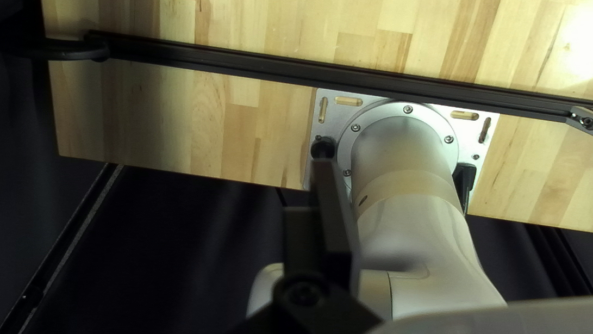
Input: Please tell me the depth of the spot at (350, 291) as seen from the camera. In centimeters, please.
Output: 11.0 centimeters
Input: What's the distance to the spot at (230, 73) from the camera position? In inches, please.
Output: 23.1 inches
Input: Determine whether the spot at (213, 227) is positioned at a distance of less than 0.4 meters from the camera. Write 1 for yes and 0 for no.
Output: 0
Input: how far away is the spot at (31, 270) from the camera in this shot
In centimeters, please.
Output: 76.9 centimeters
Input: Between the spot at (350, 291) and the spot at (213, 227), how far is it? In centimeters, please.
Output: 82.1 centimeters
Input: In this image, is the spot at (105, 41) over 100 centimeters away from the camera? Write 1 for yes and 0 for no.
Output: 0
